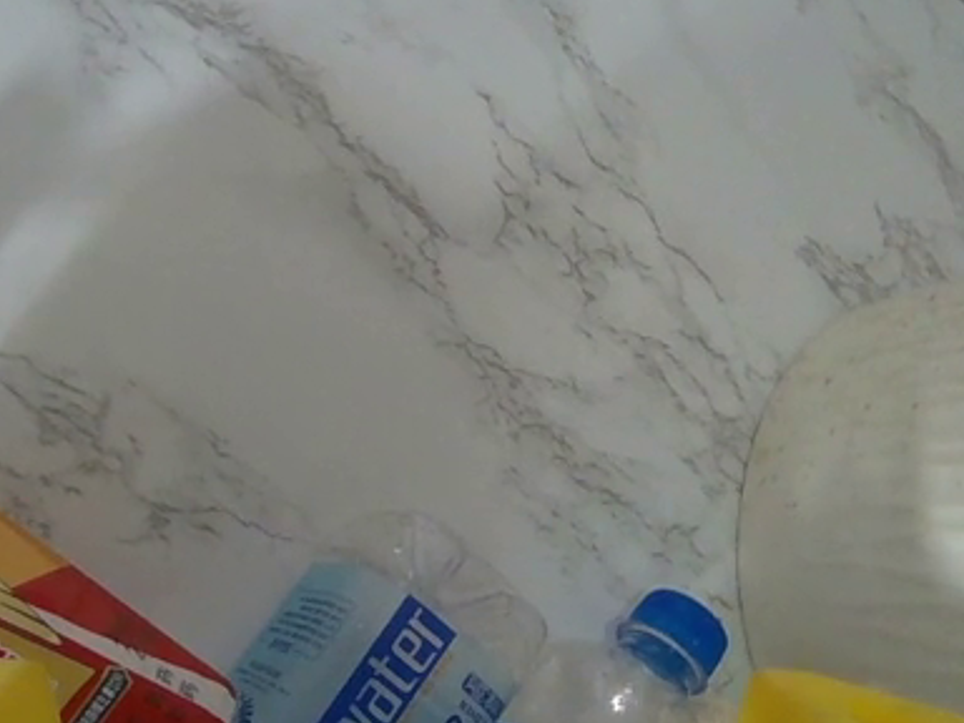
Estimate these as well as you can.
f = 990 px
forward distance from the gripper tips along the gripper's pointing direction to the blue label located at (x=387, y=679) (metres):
0.102
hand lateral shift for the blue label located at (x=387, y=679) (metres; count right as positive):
-0.003
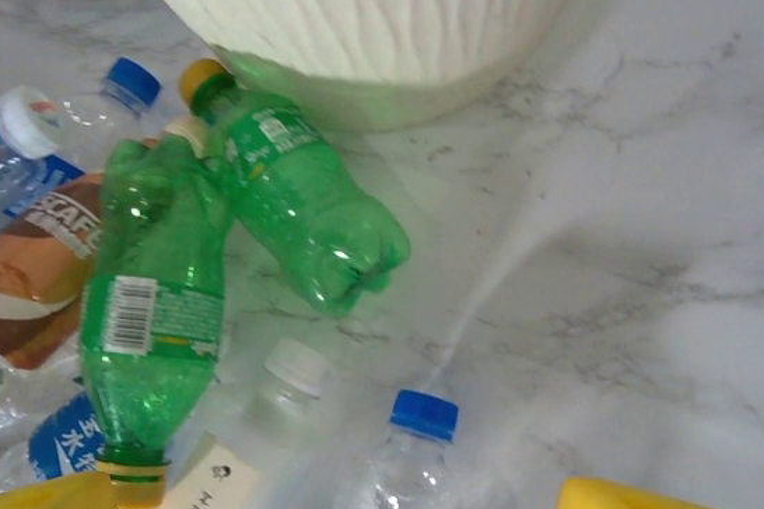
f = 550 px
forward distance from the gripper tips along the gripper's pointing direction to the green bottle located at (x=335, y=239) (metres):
0.174
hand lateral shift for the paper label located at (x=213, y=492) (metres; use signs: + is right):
-0.055
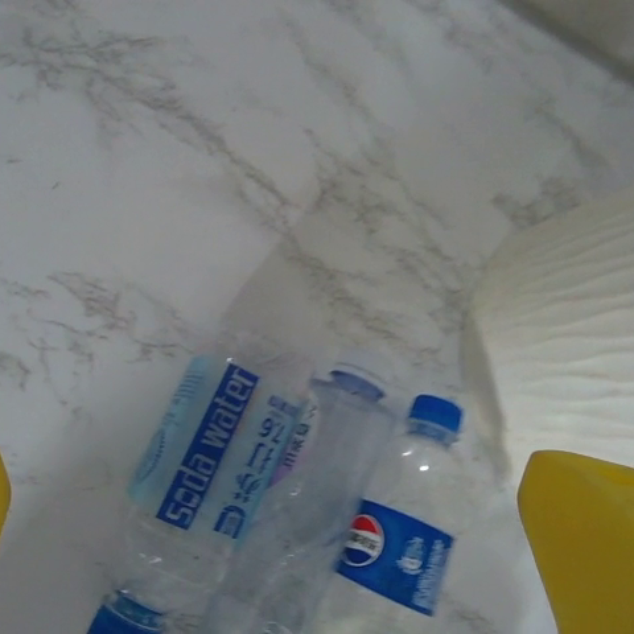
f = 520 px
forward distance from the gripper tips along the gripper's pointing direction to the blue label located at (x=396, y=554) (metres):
0.099
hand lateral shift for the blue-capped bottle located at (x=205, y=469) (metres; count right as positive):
-0.026
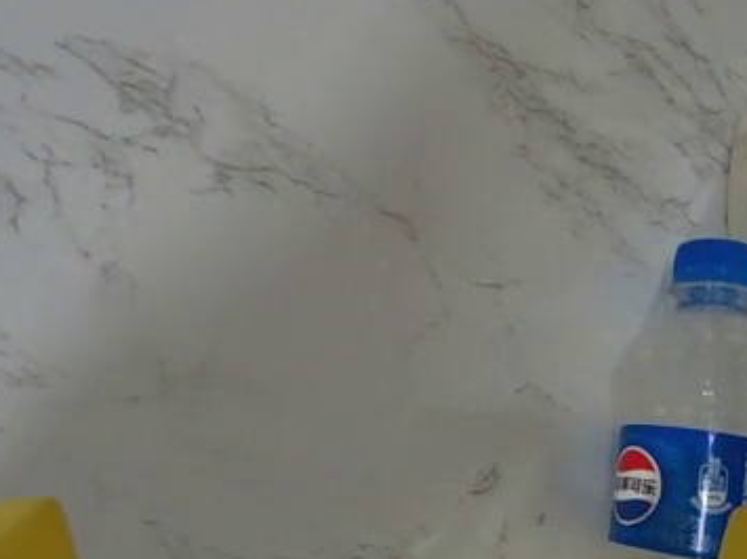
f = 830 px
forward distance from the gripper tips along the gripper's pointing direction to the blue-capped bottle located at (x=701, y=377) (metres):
0.167
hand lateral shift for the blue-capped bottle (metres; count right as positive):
+0.105
